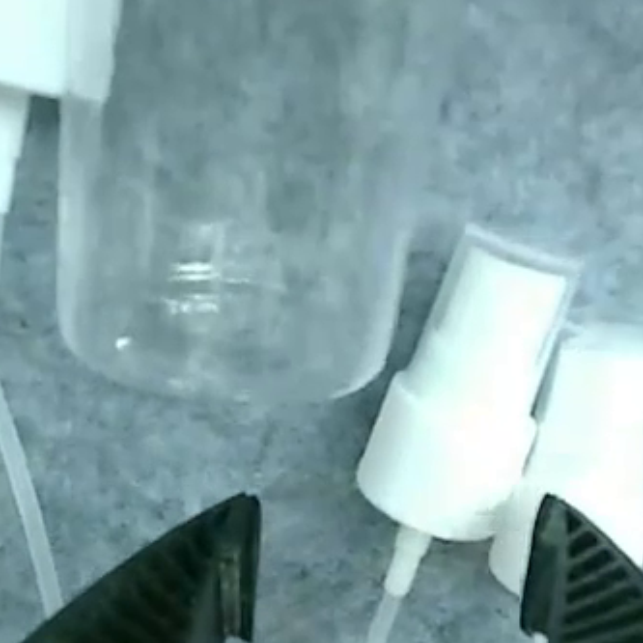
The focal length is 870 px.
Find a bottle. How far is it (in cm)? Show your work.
Position in the image: (240, 182)
Opposite edges: (64, 138), (425, 152)
Size in the image = sqrt((425 - 64)^2 + (152 - 138)^2) = 361 px
Physical size ≈ 5.1 cm
Depth = focal length * physical size / size in the image = 870 * 5.1 / 361 = 12.3 cm
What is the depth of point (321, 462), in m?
0.143
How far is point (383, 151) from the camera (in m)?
0.123
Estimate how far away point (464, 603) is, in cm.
15.3
